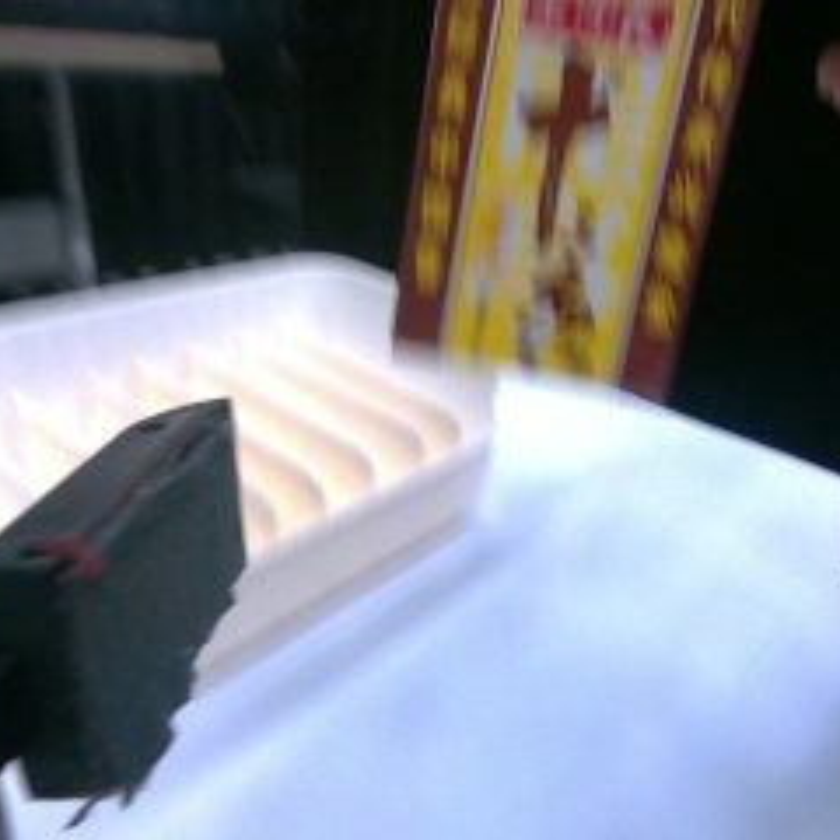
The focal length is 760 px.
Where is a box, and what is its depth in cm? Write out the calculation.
Position in the image: (579, 103)
Opposite edges: (420, 137), (711, 201)
Size in the image = √((711 − 420)² + (201 − 137)²) = 298 px
Physical size ≈ 5.8 cm
Distance from the camera = focal length × physical size ÷ size in the image = 760 × 5.8 ÷ 298 = 14.8 cm
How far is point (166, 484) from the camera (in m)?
0.08
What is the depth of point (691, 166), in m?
0.14
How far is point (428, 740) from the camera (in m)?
0.26
